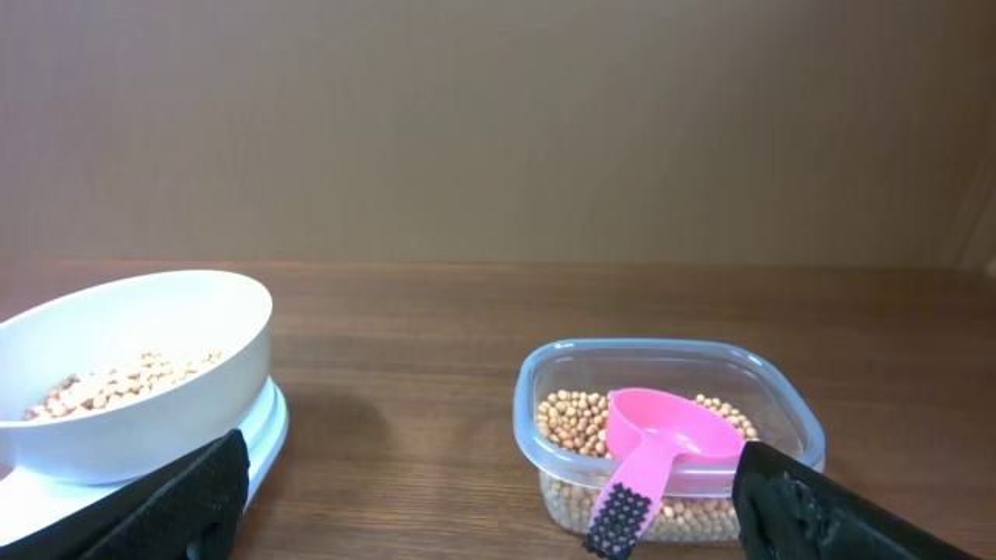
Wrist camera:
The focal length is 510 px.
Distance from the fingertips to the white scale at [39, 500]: 32.2cm.
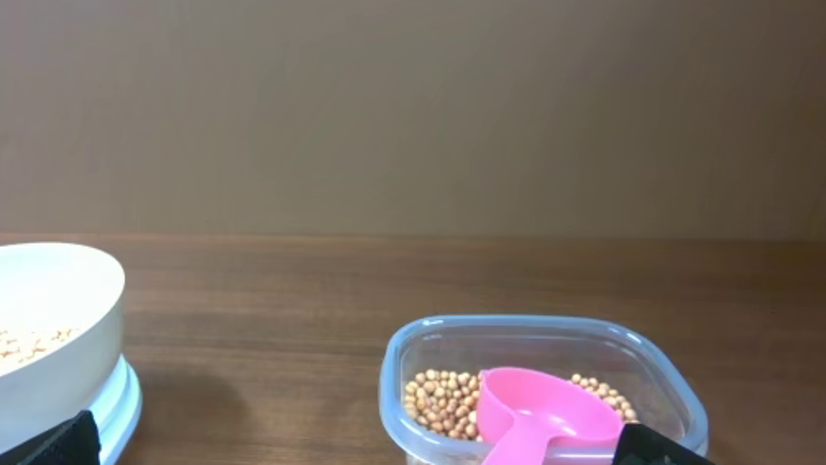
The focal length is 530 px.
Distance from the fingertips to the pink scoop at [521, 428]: 17.7cm.
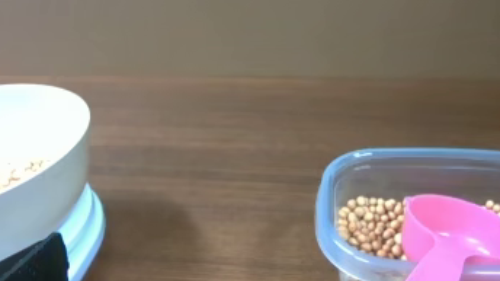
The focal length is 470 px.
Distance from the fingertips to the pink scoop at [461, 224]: 25.1cm.
